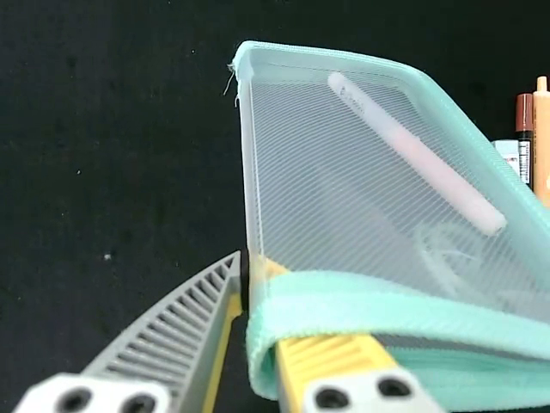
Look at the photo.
the pale pen at column 412, row 156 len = 12.3 cm.
distance camera to the pale pen at column 412, row 156 = 20.4 cm.
estimated width of the pale pen at column 412, row 156 = 1.4 cm.
